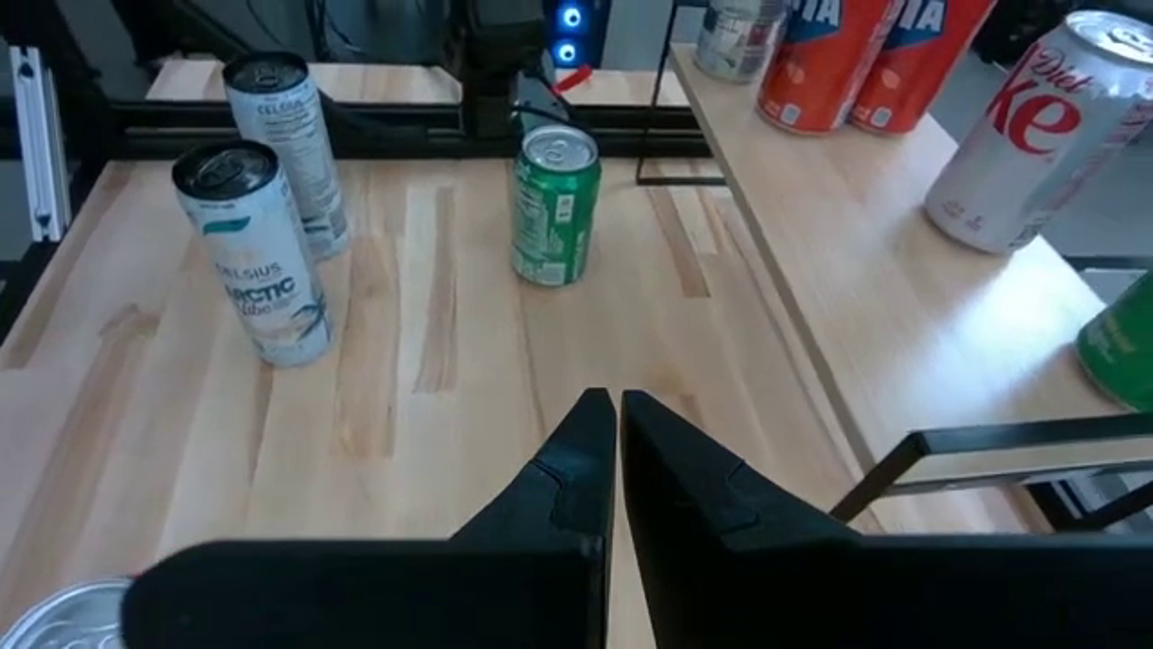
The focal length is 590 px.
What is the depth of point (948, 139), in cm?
43.9
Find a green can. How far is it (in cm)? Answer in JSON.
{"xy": [559, 161], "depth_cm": 41.4}
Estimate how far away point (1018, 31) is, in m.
2.809
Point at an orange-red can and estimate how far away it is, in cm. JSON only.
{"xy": [838, 27], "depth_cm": 36.1}
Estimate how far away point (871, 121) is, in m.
0.424
